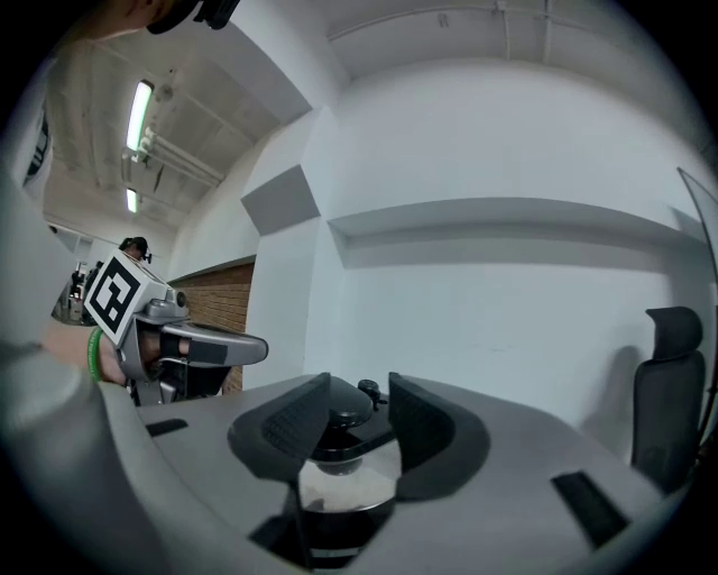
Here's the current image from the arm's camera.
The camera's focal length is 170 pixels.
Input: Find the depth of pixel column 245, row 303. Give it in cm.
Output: Maybe 103.4 centimeters.
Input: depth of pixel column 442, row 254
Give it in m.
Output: Approximately 0.550 meters.
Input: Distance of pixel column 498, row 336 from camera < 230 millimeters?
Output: Nope.
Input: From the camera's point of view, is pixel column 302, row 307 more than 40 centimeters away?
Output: Yep.
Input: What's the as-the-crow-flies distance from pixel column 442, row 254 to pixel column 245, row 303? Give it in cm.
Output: approx 119.8 centimeters
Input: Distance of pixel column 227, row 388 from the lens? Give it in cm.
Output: About 101.9 centimeters.
